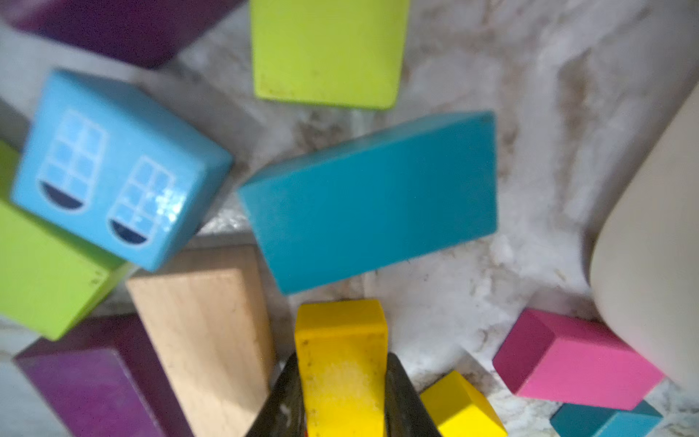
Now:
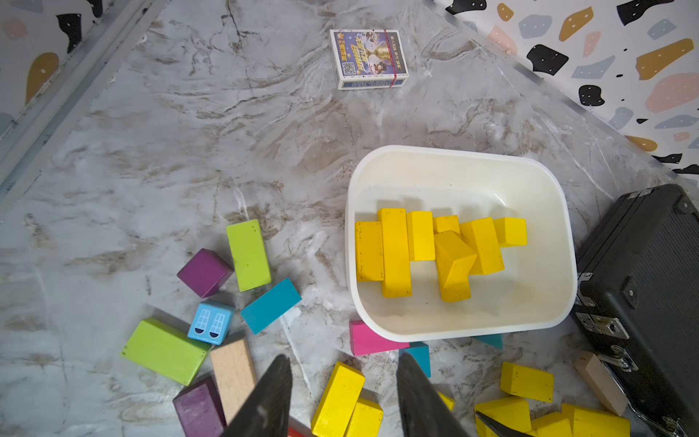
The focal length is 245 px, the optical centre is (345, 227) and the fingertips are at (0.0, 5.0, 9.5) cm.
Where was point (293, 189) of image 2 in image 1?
out of view
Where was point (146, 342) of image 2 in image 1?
out of view
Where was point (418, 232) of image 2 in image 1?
out of view
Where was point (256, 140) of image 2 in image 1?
out of view
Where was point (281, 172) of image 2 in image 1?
out of view
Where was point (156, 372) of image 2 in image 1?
out of view
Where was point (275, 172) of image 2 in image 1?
out of view
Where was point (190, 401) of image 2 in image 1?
[71, 374]
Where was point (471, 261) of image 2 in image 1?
out of view
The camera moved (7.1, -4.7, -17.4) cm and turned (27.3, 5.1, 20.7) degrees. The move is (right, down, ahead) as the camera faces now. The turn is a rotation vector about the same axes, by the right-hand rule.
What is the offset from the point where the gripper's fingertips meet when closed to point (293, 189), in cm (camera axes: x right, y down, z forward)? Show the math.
Match in image 1: out of view, so can't triangulate
Depth by eye ≈ 26.3 cm
Right of the camera ≈ -5.6 cm
Down from the camera ≈ -3.8 cm
From the fingertips = (right, down, depth) − fingertips = (-5.6, -3.8, 26.3) − (0.0, 5.0, 9.5) = (-5.6, -8.8, 16.8) cm
Would the fingertips close on that exact spot? no
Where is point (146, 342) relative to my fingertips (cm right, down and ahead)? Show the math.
Match in image 1: out of view, so can't triangulate
Depth by eye ≈ 20.4 cm
Right of the camera ≈ -16.6 cm
Down from the camera ≈ 8.9 cm
From the fingertips = (right, down, depth) − fingertips = (-16.6, 8.9, 20.4) − (0.0, 5.0, 9.5) = (-16.6, 3.9, 10.9) cm
Would the fingertips close on that exact spot? no
